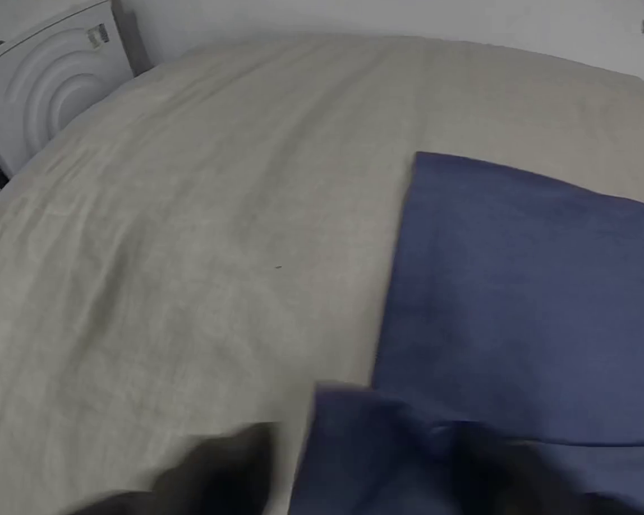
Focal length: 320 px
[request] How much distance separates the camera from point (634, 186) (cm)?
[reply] Point (634, 186) sits about 18.3 centimetres away.
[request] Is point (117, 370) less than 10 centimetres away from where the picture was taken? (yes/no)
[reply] no
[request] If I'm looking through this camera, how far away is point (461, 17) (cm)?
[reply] Maybe 62.2 centimetres.
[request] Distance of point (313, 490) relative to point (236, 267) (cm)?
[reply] Best guess: 12.6 centimetres.
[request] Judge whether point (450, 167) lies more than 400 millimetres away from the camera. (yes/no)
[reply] no
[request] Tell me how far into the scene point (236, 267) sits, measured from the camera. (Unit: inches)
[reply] It's about 7.2 inches away.
